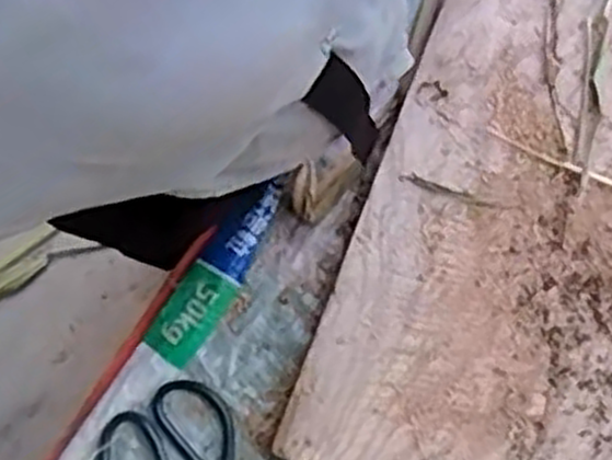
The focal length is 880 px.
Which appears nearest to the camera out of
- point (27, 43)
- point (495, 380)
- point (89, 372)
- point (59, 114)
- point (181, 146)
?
point (27, 43)

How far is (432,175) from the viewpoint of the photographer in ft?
2.425

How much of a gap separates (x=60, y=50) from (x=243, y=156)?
219mm

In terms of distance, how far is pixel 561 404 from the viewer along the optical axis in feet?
2.298

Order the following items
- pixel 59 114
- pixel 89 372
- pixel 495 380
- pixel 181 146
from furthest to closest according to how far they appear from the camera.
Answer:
pixel 89 372 → pixel 495 380 → pixel 181 146 → pixel 59 114

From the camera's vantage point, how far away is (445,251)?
72.8 cm

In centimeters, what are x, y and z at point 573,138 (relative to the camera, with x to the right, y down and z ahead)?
(23.1, -7.9, 73.6)

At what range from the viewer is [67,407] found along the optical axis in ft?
4.273

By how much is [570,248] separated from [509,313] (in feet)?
0.254

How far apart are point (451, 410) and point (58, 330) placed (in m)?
0.792

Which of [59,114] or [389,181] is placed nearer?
[59,114]

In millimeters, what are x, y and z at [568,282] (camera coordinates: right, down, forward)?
(221, 44, 718)

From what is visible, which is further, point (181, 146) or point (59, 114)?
point (181, 146)

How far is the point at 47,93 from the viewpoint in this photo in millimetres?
306

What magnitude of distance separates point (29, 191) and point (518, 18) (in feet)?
1.781

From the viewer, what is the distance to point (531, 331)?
0.713 m

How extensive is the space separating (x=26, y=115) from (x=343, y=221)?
490 mm

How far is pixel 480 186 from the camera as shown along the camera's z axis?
0.737 m

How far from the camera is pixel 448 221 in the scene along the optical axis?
0.732m

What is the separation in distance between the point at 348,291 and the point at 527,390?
0.550 ft

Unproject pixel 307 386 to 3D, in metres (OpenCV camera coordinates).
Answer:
(0.002, 0.127, 0.717)

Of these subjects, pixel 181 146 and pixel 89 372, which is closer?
pixel 181 146

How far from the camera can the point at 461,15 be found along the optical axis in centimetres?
76.6
